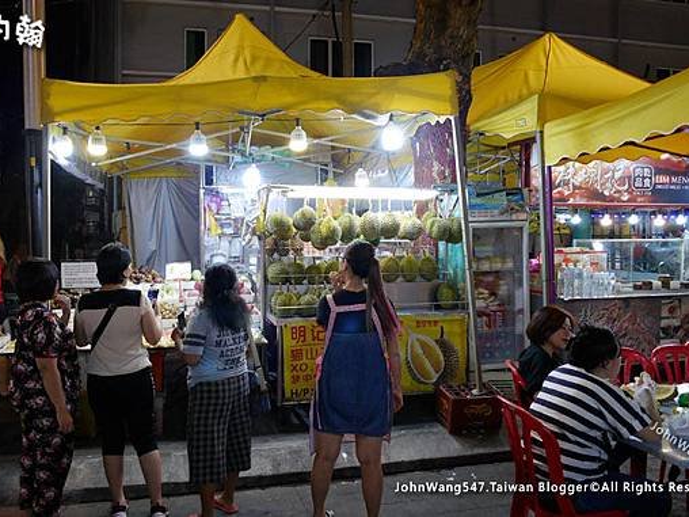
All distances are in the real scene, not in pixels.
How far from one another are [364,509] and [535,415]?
1.72 metres

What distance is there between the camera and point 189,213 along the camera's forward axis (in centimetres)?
1237

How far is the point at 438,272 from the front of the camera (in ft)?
21.0

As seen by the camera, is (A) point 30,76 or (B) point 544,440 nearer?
(B) point 544,440

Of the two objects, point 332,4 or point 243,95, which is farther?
point 332,4

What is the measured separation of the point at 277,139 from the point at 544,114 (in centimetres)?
400

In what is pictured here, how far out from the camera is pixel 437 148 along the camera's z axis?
7091mm

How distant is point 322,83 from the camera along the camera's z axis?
534 centimetres

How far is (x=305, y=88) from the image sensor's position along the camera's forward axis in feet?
17.5

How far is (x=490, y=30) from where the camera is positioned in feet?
60.6

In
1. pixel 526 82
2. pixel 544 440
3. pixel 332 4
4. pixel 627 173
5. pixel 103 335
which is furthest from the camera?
pixel 332 4

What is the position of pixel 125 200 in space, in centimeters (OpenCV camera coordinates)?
(-430, -114, 1187)

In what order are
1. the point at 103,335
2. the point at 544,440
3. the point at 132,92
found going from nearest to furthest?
the point at 544,440 → the point at 103,335 → the point at 132,92

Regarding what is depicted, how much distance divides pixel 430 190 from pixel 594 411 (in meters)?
3.73

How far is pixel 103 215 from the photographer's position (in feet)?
45.3

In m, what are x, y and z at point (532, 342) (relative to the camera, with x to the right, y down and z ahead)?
(1.24, 0.55, 4.00)

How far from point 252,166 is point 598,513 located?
6850mm

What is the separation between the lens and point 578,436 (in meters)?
2.90

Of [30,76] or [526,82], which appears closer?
[30,76]

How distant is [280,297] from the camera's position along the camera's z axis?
5868 millimetres

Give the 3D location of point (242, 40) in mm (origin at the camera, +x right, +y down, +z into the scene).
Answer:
(-1469, -3131, 8681)

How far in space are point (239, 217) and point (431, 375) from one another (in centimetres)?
500

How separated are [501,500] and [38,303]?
340 cm
